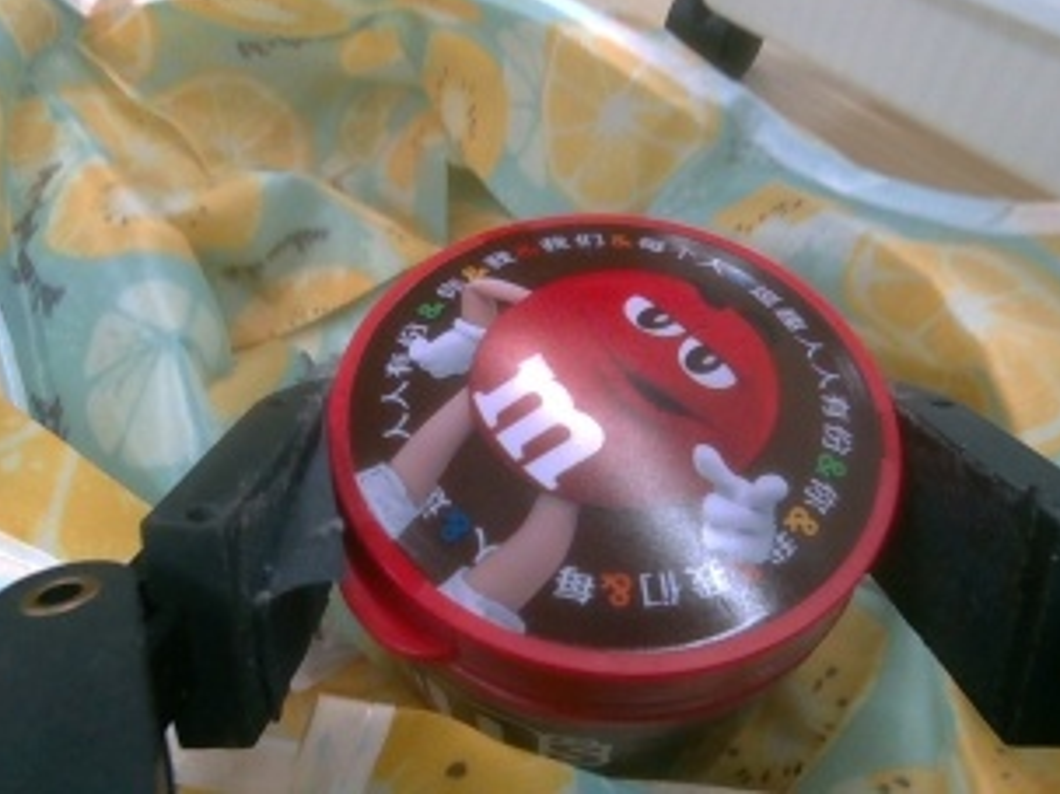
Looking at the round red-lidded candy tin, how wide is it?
2.5 inches or so.
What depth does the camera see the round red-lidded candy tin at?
Depth: 3.1 inches.
